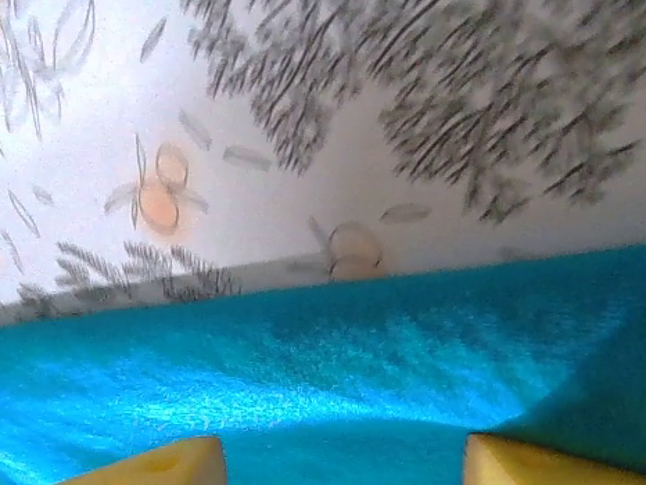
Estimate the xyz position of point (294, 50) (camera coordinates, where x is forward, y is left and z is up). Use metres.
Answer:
(0.082, 0.004, 0.029)

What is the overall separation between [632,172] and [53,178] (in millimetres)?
122

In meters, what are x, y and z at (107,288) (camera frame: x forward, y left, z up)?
(0.137, 0.054, -0.012)

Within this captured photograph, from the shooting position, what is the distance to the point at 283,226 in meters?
0.10

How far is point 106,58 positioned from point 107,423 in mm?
100

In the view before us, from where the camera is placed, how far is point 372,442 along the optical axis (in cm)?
10.2

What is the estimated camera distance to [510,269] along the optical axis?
0.07 metres

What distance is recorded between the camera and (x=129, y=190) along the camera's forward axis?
0.12m

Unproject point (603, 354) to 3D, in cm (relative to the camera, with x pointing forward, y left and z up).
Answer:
(7.0, -3.7, -1.5)

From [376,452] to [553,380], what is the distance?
0.04 metres

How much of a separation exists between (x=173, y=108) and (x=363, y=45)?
4.1 centimetres

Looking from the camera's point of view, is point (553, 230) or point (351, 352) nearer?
point (553, 230)

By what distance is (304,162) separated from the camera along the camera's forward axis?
89mm

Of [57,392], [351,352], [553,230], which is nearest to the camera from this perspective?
[553,230]

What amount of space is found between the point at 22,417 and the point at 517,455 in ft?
0.54

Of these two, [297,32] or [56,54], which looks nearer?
[297,32]

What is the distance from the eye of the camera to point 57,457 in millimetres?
182

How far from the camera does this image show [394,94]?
2.97 inches

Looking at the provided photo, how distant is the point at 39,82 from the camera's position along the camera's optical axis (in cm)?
11.9

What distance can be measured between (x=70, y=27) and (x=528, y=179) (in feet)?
0.30

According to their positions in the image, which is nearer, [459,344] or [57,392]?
[459,344]

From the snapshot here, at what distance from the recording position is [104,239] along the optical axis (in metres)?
0.13

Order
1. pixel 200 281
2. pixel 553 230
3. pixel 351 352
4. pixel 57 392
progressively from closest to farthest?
pixel 553 230
pixel 351 352
pixel 200 281
pixel 57 392
